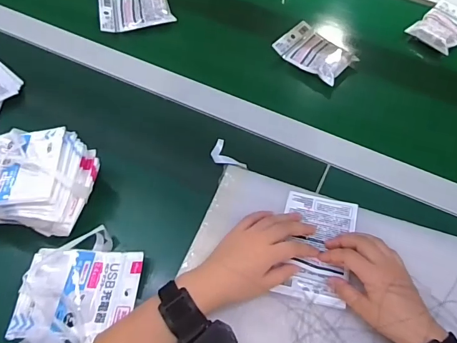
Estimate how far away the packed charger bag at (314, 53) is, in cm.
70.9
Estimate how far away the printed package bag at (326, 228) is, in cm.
51.2
